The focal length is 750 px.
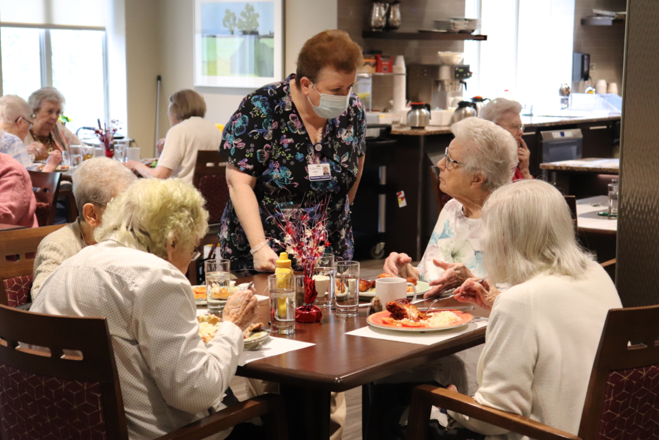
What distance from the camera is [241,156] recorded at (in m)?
2.79

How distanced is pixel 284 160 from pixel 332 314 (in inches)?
31.2

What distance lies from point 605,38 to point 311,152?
9.07 m

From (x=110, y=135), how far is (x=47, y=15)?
2.79 metres

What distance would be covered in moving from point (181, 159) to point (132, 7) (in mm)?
3809

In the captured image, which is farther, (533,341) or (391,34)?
(391,34)

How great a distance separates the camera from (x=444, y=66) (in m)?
7.67

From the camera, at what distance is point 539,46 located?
404 inches

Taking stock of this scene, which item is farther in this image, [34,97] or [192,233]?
[34,97]

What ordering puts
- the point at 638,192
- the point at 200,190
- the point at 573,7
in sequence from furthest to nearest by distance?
1. the point at 573,7
2. the point at 200,190
3. the point at 638,192

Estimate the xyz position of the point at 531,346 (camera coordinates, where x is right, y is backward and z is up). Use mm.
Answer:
(443, -1656, -276)

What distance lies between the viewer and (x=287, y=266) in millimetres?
2181

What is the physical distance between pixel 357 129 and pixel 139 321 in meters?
1.65

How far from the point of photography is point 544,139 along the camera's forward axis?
7.39 meters

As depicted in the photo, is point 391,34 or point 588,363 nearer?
point 588,363

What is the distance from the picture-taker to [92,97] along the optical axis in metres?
8.57

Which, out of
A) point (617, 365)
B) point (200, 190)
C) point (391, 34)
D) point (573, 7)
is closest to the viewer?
point (617, 365)

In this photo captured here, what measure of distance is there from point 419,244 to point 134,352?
199 inches

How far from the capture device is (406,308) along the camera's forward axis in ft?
6.90

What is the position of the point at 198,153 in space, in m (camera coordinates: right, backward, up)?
(-0.80, -4.61, 0.41)

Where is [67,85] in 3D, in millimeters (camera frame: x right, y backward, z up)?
(-2913, -8338, 1498)

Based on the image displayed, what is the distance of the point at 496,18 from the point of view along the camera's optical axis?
392 inches

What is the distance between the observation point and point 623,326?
1.58 meters
